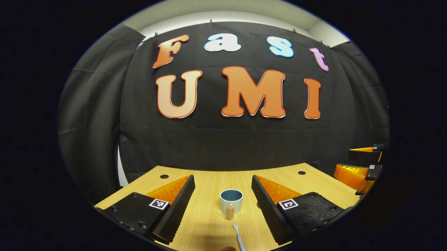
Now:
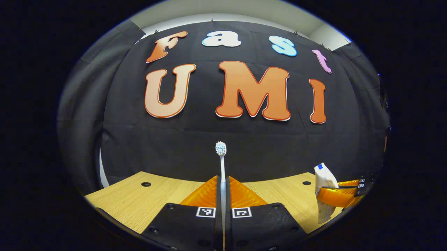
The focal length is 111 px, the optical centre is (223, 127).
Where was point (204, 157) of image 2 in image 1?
[213, 150]
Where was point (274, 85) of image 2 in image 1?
[271, 87]
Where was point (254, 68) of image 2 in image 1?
[253, 72]
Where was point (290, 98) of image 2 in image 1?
[286, 97]
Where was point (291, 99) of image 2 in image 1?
[287, 98]
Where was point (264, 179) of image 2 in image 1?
[265, 170]
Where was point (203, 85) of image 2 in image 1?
[209, 89]
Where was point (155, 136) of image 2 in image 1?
[171, 133]
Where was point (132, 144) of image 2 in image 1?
[150, 141]
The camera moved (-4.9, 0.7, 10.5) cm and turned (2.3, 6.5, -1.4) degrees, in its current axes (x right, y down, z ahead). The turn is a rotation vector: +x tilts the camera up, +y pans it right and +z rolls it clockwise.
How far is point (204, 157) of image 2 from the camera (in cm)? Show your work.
Match in image 1: (213, 150)
Lens distortion: too large to triangulate
Depth ≈ 53.5 cm
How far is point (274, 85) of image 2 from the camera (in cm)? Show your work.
Match in image 1: (271, 87)
Lens distortion: too large to triangulate
Depth ≈ 50.3 cm
